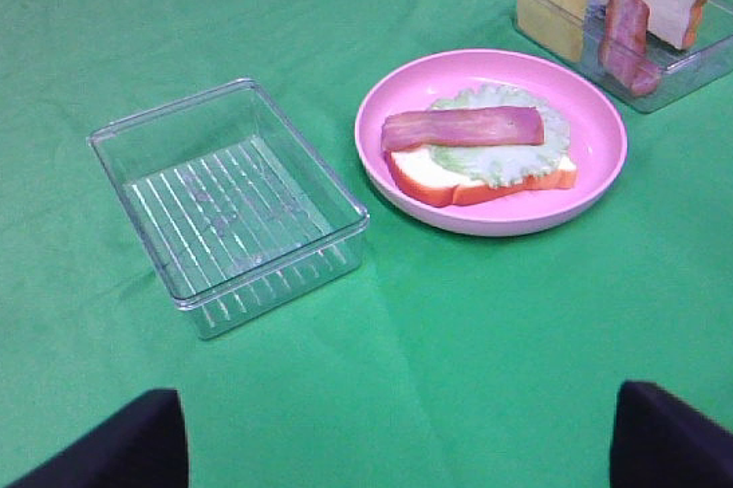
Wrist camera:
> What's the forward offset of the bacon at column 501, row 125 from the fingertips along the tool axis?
Looks like 41.5 cm.
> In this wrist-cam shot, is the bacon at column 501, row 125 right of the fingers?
Yes
